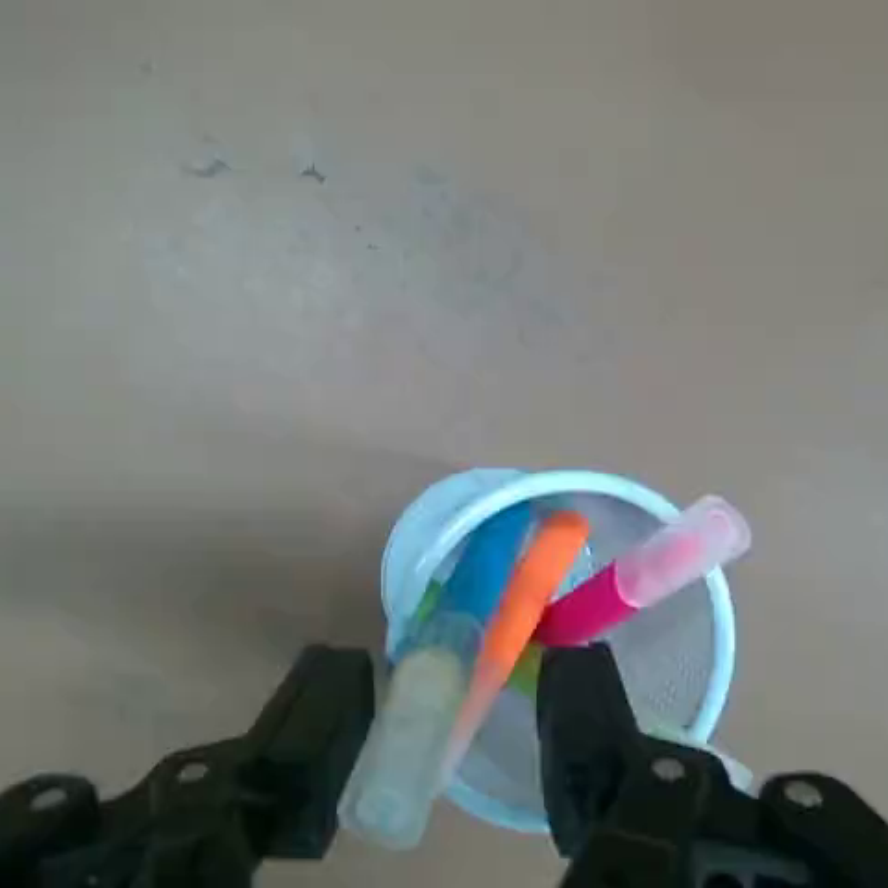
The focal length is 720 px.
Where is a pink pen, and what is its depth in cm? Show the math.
Pixel: (707, 537)
Edge pixels: (623, 555), (655, 602)
Size in pixels = √((655 − 623)² + (602 − 555)²) = 57 px
True size ≈ 1.6 cm
Depth = focal length × true size ÷ size in pixels = 720 × 1.6 ÷ 57 = 20.2 cm
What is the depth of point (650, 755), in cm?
10.3
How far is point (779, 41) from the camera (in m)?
0.292
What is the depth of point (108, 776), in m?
0.238
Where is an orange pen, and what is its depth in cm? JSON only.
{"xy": [555, 546], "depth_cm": 19.3}
